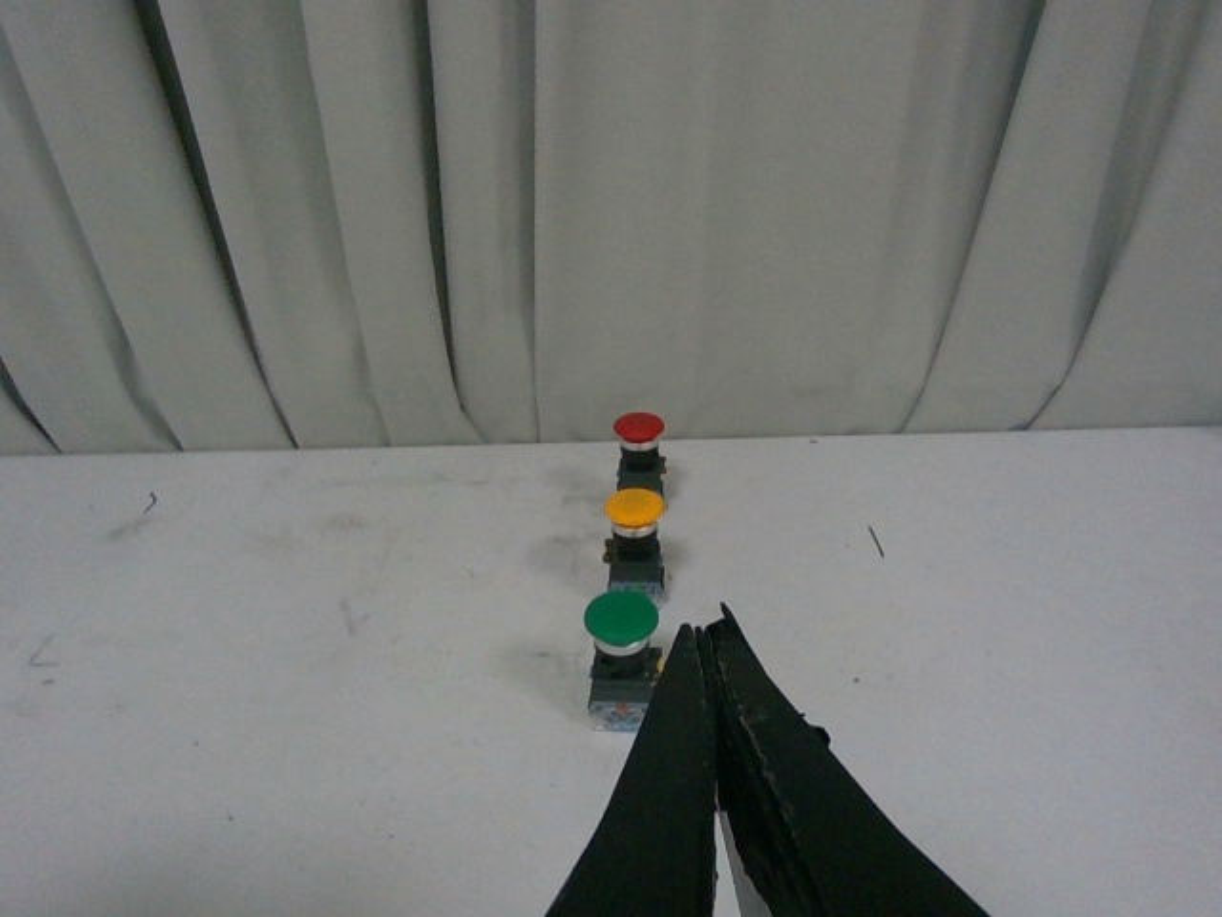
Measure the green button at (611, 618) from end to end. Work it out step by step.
Physical size ≈ 3.7 cm
Edges: (585, 618), (657, 618)
Apparent size = 657 - 585 = 72 px
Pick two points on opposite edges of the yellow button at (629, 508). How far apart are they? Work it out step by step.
Physical size ≈ 3.6 cm
Edges: (606, 508), (663, 508)
Apparent size = 663 - 606 = 57 px
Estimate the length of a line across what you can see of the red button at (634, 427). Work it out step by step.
Physical size ≈ 3.7 cm
Edges: (613, 427), (663, 427)
Apparent size = 663 - 613 = 50 px
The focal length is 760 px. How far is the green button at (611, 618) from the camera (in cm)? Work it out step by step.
Distance from the camera = focal length · physical size / apparent size = 760 · 3.7 / 72 = 39.1 cm
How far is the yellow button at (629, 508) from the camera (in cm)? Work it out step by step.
Distance from the camera = focal length · physical size / apparent size = 760 · 3.6 / 57 = 48.0 cm
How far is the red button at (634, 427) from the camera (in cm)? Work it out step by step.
Distance from the camera = focal length · physical size / apparent size = 760 · 3.7 / 50 = 56.2 cm
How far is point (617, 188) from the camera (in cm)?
54.4
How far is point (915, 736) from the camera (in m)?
0.408
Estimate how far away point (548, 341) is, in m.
0.619
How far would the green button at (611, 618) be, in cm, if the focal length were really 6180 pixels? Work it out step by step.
Distance from the camera = focal length · physical size / apparent size = 6180 · 3.7 / 72 = 317.6 cm
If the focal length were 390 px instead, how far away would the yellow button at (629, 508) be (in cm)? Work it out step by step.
Distance from the camera = focal length · physical size / apparent size = 390 · 3.6 / 57 = 24.6 cm
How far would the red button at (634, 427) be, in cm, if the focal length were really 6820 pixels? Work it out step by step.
Distance from the camera = focal length · physical size / apparent size = 6820 · 3.7 / 50 = 504.7 cm
